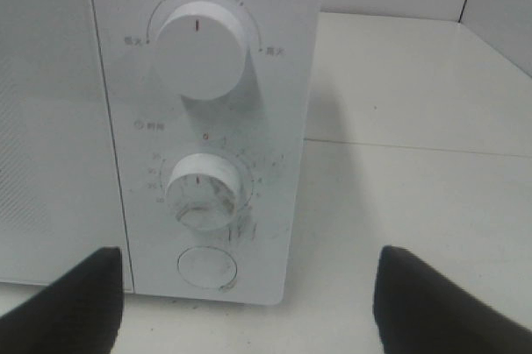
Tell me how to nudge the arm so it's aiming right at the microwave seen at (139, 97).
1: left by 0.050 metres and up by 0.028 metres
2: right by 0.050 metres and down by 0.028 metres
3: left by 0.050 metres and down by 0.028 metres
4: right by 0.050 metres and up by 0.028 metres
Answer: 1: left by 0.050 metres and up by 0.028 metres
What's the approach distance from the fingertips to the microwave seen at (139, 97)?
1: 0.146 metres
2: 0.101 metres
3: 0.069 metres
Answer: 2: 0.101 metres
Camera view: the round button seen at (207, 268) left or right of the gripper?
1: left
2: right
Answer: 1: left
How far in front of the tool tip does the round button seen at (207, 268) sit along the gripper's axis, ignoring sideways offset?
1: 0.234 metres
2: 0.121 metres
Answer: 2: 0.121 metres
